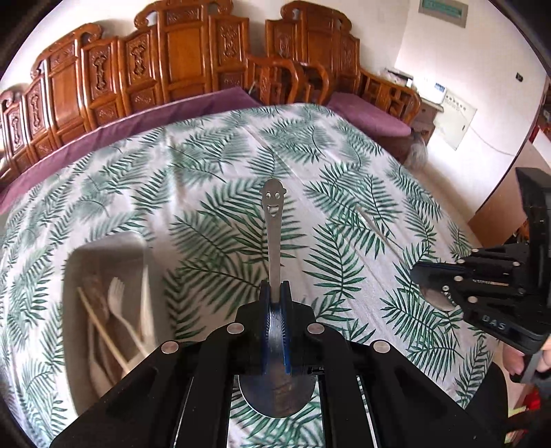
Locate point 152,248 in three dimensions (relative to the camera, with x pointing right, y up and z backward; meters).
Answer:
(-0.158, -0.019, -0.241)

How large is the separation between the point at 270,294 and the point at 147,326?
0.475 ft

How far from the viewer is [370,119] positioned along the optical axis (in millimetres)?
826

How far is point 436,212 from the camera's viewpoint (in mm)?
350

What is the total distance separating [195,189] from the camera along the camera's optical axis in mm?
309

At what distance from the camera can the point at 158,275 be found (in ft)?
0.674

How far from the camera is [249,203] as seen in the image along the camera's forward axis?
302mm

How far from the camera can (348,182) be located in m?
0.356

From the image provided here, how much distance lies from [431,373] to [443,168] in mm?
1794

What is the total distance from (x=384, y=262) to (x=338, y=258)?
7.2cm

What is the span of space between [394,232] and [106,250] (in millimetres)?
402

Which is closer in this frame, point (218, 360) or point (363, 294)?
point (218, 360)

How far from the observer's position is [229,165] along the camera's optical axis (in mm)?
352

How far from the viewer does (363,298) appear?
0.232m

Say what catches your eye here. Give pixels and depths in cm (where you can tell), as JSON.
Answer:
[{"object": "steel spoon", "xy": [273, 224]}, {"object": "white utensil tray", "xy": [103, 241], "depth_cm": 18.3}, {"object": "pale fork", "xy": [119, 303], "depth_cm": 17.8}]

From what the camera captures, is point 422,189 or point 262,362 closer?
point 262,362

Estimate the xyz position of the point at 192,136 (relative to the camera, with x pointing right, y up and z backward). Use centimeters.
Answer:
(-18.4, 21.8, -40.9)

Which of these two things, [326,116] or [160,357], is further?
[326,116]
